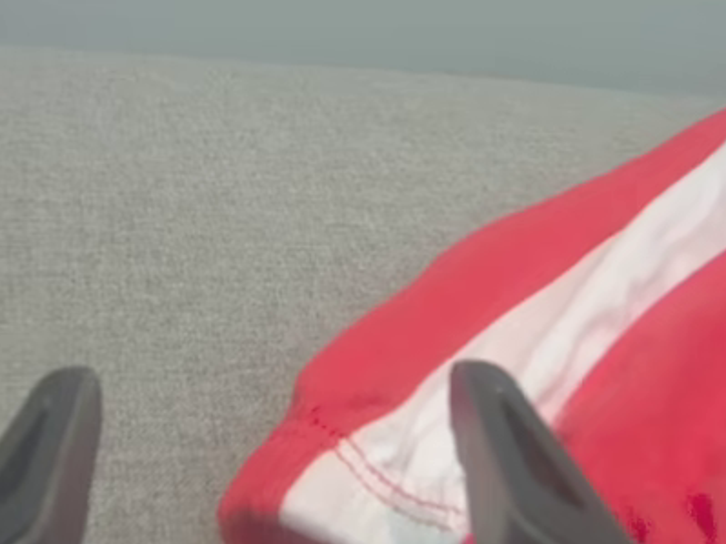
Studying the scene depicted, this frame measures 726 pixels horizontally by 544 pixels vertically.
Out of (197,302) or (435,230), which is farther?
(435,230)

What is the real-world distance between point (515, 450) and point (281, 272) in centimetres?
12.6

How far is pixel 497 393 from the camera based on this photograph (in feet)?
0.320

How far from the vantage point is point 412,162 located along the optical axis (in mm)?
269

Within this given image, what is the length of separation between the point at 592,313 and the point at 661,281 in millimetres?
27

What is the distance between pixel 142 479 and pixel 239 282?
0.195ft

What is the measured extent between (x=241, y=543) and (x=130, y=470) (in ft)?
0.142

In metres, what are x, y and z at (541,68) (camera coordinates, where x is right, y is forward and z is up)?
(0.125, 0.650, 0.144)

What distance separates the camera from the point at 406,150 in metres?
0.276

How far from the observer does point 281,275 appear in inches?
8.22

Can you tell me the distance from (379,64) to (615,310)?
0.471 metres

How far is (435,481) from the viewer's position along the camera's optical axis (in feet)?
0.397

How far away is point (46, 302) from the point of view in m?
0.184

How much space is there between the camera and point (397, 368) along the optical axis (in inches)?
5.42

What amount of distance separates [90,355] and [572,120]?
20.8cm

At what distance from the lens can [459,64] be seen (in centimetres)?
63.0

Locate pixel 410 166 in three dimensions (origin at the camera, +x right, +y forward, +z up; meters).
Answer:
(0.014, 0.267, 0.031)

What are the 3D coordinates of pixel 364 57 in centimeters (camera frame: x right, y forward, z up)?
(0.1, 60.8, 14.4)

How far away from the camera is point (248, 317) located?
194 mm
